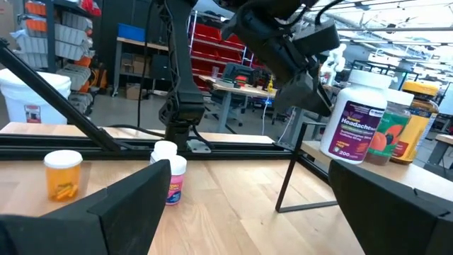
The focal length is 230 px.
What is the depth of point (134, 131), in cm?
62.6
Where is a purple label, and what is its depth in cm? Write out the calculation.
Location: (361, 115)
Edge pixels: (338, 123), (372, 137)
Size in the image = √((372 − 338)² + (137 − 123)²) = 37 px
Physical size ≈ 4.9 cm
Distance = focal length × physical size / size in the image = 230 × 4.9 / 37 = 30.5 cm
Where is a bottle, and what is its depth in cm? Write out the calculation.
Location: (423, 109)
Edge pixels: (410, 163), (423, 84)
Size in the image = √((423 − 410)² + (163 − 84)²) = 80 px
Physical size ≈ 13.2 cm
Distance = focal length × physical size / size in the image = 230 × 13.2 / 80 = 38.0 cm
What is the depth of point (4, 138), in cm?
42.2
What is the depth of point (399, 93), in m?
0.335
